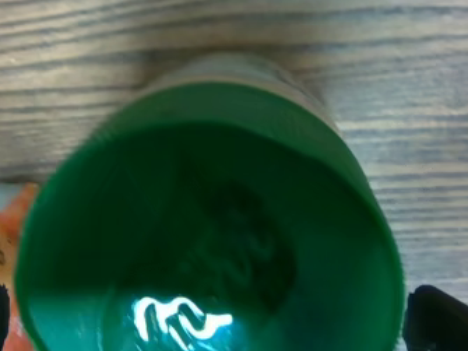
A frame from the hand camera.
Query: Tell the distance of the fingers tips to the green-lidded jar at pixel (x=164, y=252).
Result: around 28 millimeters
